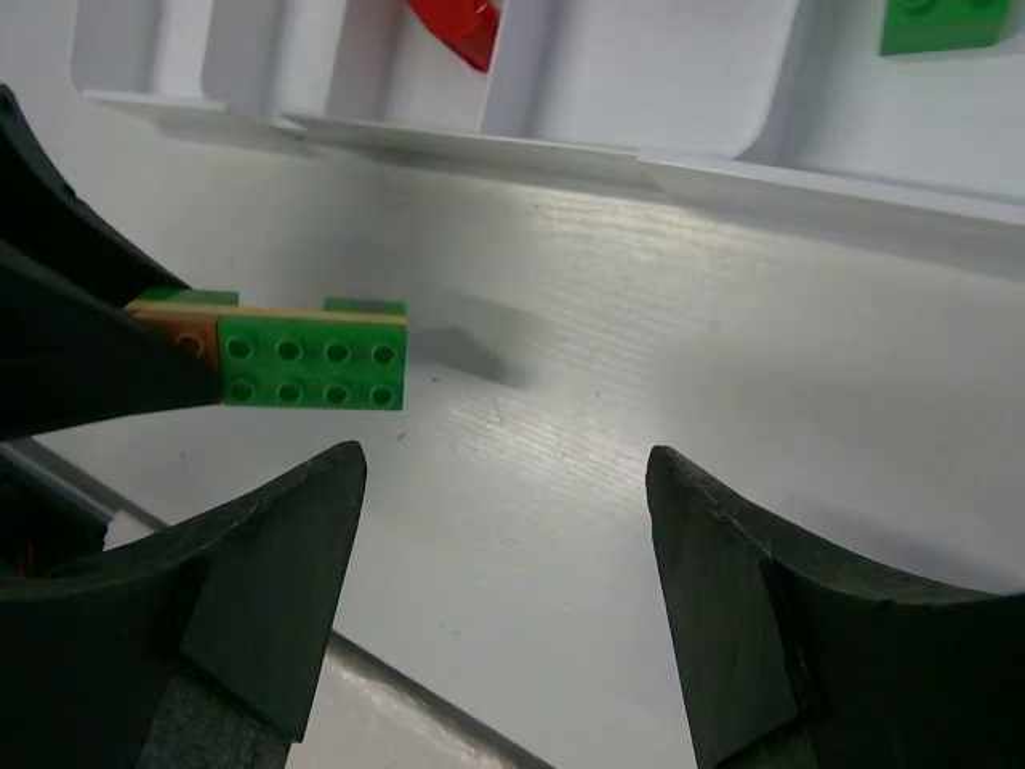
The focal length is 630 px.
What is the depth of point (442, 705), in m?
0.294
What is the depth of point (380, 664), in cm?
31.0
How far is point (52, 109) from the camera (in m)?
0.427
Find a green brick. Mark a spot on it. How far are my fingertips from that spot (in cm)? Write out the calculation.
Where the fingertips would meet: at (503, 459), depth ≈ 14.9 cm
Green brick: at (279, 361), depth ≈ 21.7 cm
Forward = object depth - fingertip depth = 21.7 - 14.9 = 6.8 cm
Right of the fingertips ≈ -8.0 cm
Down from the fingertips ≈ -2.5 cm
Total distance = sqrt(forward^2 + right^2 + down^2) = sqrt(6.8^2 + (-8.0)^2 + (-2.5)^2) = 10.8 cm
